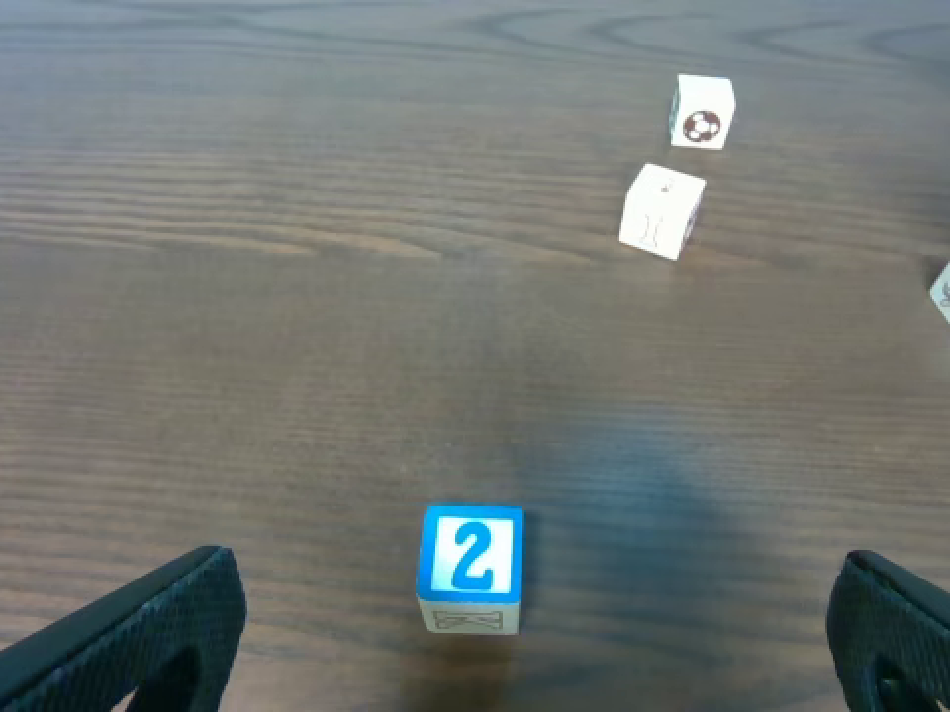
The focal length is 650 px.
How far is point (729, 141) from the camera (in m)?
0.382
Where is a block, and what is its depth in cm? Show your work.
Pixel: (472, 533)
Edges: (467, 631), (472, 507)
Apparent size = √((472 − 467)² + (631 − 507)²) = 124 px
Real size ≈ 3.7 cm
Depth = focal length × real size / apparent size = 650 × 3.7 / 124 = 19.4 cm
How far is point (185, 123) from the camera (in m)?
0.376
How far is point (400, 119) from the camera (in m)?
0.385
